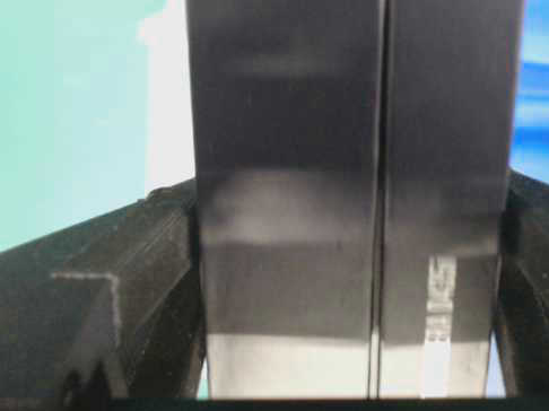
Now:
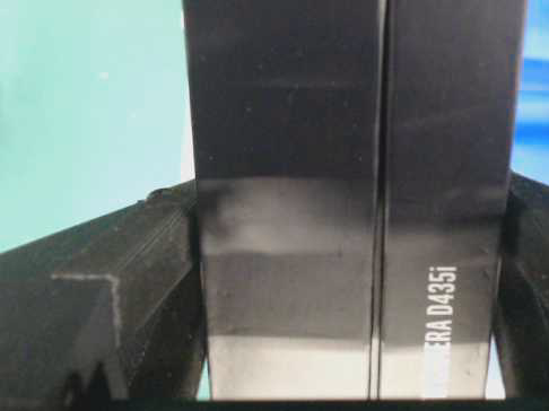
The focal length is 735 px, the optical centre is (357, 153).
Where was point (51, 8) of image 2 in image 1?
[21, 11]
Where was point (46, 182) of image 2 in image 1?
[20, 190]
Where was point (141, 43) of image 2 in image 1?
[116, 47]
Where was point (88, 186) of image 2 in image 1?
[64, 195]
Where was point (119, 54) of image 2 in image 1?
[93, 58]
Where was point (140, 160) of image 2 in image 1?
[117, 168]
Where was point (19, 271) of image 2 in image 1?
on the gripper
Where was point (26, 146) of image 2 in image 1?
out of view
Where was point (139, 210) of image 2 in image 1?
on the gripper
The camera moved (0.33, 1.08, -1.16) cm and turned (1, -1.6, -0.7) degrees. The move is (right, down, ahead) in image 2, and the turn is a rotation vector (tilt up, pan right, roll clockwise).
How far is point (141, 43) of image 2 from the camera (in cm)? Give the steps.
Same point in image 1: (116, 47)
Lens distortion: small
With the camera's turn undone = (116, 47) rotated by (-1, 1.6, 0.7) degrees = (140, 58)
Shift in y = 58 - 43 = 15 px
Pixels from centre = 58 - 153 = -95 px
Depth = (focal length * move down - pixels from centre * move ahead) / shift = (735 * 1.08 - (-95) * (-1.16)) / 15 = (793.8 - 110.2) / 15 = 683.6 / 15 = 45.6 cm
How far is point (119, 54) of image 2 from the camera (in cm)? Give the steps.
Same point in image 1: (93, 58)
Lens distortion: small
With the camera's turn undone = (93, 58) rotated by (-1, 1.6, 0.7) degrees = (118, 69)
Shift in y = 69 - 54 = 15 px
Pixels from centre = 69 - 153 = -84 px
Depth = (focal length * move down - pixels from centre * move ahead) / shift = (735 * 1.08 - (-84) * (-1.16)) / 15 = (793.8 - 97.44) / 15 = 696.36 / 15 = 46.4 cm
